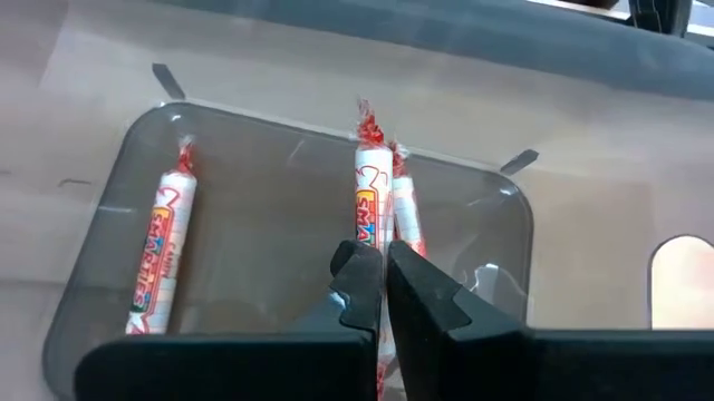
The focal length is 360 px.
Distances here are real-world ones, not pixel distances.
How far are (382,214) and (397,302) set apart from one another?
26mm

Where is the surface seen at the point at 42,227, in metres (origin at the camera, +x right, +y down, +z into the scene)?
(-0.121, 0.011, 0.138)

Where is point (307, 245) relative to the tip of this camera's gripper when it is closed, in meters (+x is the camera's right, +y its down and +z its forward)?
(-0.030, 0.000, 0.035)

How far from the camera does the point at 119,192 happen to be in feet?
0.470

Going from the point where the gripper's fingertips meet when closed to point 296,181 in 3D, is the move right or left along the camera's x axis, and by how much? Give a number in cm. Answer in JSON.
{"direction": "left", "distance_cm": 3.5}

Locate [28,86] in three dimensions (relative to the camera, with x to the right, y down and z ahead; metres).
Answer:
(-0.138, -0.047, 0.151)

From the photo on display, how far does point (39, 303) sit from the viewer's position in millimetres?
132

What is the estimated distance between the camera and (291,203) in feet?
0.484

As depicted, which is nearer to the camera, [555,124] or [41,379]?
[41,379]

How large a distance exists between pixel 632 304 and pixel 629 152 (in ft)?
0.232

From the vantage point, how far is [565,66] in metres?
0.175

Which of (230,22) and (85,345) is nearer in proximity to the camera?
(85,345)

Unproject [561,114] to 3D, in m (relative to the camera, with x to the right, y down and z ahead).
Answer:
(0.098, -0.040, 0.171)

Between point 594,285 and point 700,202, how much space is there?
0.071m

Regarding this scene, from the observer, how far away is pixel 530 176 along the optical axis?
16.1cm

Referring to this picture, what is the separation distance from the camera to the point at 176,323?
13.4 cm

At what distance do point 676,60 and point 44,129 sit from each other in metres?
0.283

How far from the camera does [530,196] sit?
0.159 m

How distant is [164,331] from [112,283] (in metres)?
0.030

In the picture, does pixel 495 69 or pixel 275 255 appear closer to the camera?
pixel 275 255

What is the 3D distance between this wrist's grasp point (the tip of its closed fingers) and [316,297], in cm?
4.5

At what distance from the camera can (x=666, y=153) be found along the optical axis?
17.3 centimetres

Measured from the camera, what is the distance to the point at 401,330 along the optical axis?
8.6 cm

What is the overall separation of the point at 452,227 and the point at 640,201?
9.2 cm

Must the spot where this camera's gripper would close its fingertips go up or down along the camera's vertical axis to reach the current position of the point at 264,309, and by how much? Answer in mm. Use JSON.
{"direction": "down", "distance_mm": 23}
